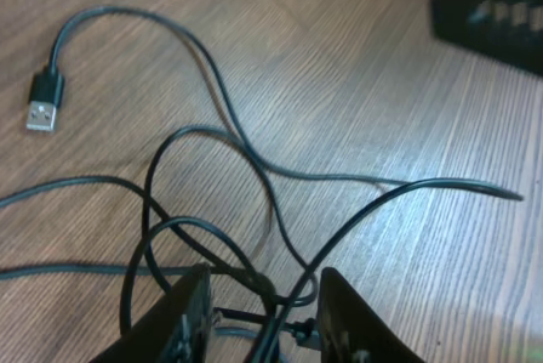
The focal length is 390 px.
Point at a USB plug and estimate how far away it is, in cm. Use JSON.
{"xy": [46, 91], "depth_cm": 19.8}
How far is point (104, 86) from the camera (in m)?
0.221
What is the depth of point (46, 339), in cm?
17.5
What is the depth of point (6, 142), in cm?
19.0
